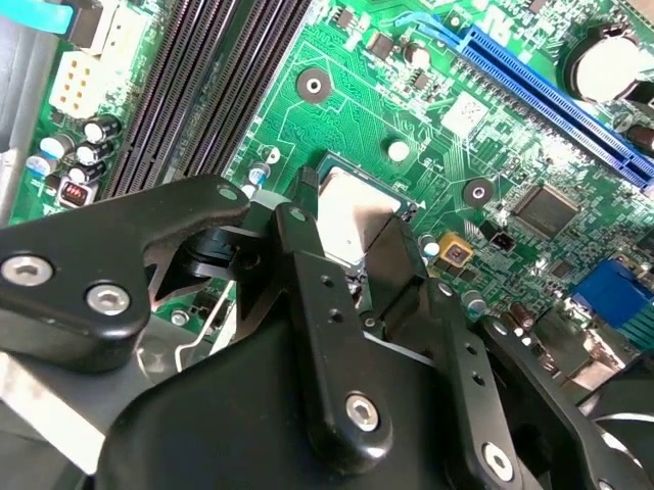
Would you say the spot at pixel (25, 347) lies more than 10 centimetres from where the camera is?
nope
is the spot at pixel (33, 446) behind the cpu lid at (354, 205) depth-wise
yep
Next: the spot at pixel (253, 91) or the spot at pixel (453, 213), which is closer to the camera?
The spot at pixel (253, 91), by the look of it.
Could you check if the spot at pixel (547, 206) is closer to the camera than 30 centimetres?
yep
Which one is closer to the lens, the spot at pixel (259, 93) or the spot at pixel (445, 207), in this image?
Should be the spot at pixel (259, 93).
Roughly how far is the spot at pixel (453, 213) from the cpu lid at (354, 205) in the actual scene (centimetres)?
4.1 centimetres or so.
